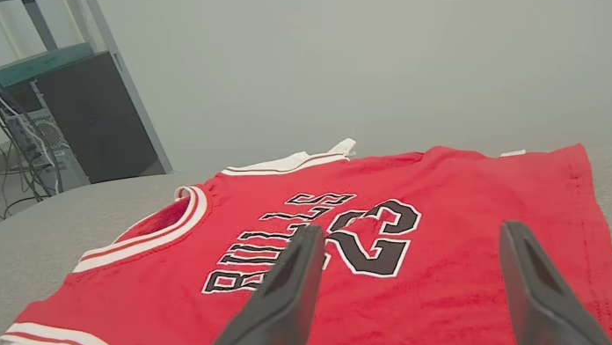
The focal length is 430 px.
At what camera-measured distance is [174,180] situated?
0.610 m

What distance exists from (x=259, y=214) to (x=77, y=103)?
1488 millimetres

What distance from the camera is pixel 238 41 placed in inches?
32.81

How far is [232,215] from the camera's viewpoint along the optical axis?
1.420ft

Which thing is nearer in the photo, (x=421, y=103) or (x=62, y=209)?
(x=62, y=209)

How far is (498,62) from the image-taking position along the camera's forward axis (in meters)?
0.651

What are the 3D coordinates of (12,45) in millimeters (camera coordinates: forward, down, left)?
(2730, -675, 1546)

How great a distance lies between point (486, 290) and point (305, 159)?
316mm

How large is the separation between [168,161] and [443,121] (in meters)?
0.620

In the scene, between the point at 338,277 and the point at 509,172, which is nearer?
the point at 338,277

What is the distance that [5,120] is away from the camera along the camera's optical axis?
5.394ft

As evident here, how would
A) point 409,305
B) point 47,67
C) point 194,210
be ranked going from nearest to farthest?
1. point 409,305
2. point 194,210
3. point 47,67

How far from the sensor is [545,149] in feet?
2.209

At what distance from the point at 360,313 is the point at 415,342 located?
0.043 meters

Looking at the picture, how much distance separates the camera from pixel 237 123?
918 mm

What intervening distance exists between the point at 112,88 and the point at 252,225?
1644 mm

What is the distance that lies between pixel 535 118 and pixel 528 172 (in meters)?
0.376

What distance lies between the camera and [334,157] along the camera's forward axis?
0.507m

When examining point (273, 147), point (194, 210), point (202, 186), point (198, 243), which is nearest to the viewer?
point (198, 243)

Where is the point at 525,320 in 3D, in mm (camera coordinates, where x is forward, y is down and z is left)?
(77, 29, -42)

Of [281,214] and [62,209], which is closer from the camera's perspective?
[281,214]

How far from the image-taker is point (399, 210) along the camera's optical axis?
13.75 inches

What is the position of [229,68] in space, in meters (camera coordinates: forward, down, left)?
(0.865, -0.190, 0.135)
